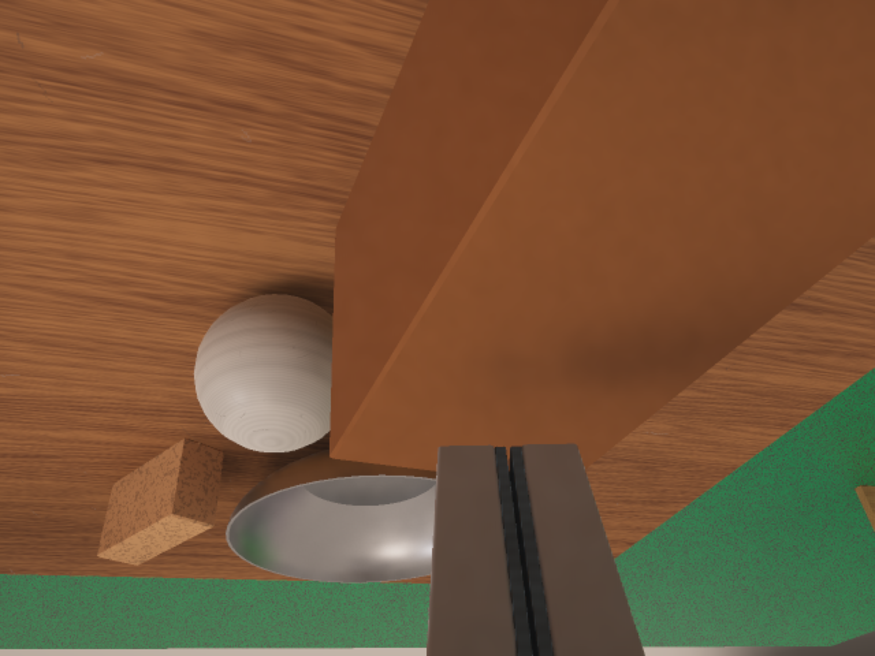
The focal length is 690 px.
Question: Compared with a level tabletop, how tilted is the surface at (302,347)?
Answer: 77 deg

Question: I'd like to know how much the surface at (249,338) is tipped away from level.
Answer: 80 deg

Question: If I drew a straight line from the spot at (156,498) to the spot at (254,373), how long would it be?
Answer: 5 inches

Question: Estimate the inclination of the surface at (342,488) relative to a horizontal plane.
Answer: 0 deg

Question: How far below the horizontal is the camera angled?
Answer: 37 deg

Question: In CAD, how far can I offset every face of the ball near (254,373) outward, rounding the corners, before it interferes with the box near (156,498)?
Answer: 3 inches

